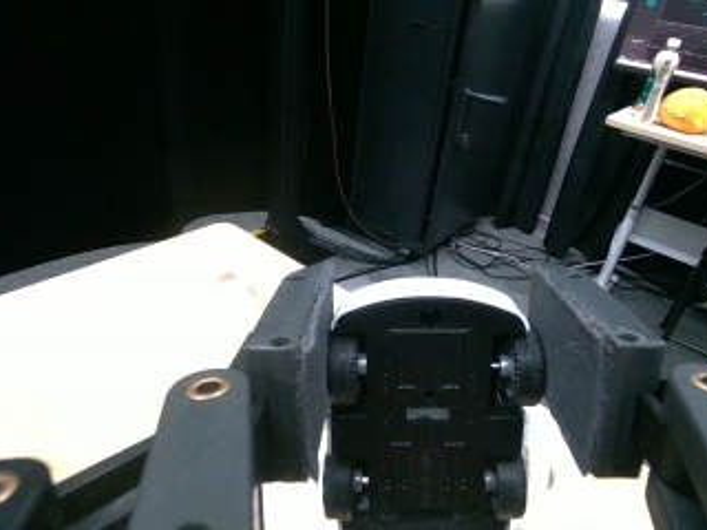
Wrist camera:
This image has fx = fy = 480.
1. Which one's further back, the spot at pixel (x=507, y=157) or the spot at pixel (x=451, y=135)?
the spot at pixel (x=507, y=157)
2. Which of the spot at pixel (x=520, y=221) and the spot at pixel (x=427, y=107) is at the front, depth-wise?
the spot at pixel (x=427, y=107)
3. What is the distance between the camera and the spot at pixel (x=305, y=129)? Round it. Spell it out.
one hundred sixty-four centimetres
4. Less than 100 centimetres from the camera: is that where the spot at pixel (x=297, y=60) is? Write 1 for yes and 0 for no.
0
